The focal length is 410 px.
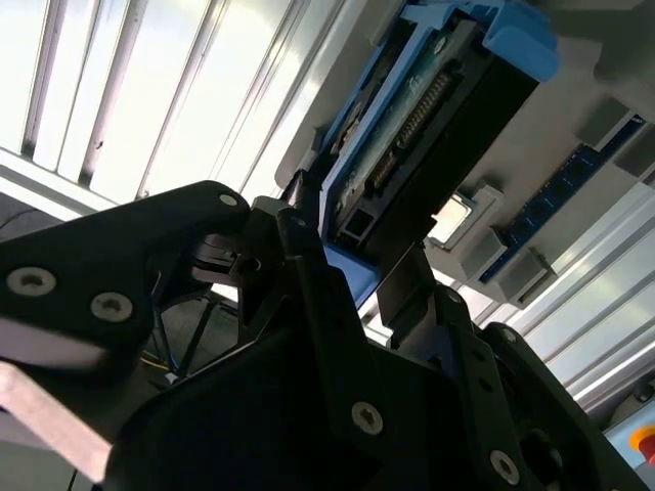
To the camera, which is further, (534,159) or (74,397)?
(534,159)

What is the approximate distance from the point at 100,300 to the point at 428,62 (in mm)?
101

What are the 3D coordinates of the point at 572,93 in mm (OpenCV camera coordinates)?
(144, -88, 234)

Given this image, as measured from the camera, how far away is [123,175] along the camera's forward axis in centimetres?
28.5

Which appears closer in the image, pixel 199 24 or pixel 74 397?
pixel 74 397

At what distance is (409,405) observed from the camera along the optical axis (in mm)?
78

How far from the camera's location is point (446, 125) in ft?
0.341

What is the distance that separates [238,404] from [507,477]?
4.5cm

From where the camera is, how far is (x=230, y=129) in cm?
26.4

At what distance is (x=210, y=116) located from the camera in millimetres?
260

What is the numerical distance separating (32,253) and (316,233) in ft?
0.212

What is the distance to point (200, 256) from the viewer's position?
3.90 inches

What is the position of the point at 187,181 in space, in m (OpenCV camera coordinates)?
(-0.097, -0.044, 0.285)

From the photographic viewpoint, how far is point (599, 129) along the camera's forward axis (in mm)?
232

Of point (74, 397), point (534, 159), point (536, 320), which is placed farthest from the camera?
point (536, 320)

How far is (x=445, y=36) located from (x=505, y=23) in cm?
2.8

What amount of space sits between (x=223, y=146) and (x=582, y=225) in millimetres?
254

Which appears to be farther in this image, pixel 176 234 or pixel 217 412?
pixel 176 234

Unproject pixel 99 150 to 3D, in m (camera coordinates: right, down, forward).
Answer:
(-0.156, -0.064, 0.277)

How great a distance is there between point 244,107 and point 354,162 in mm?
147

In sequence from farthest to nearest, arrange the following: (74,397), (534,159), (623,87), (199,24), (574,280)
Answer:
1. (574,280)
2. (534,159)
3. (199,24)
4. (623,87)
5. (74,397)

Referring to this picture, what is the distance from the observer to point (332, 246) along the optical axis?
0.399 feet

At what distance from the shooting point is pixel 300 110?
0.255m
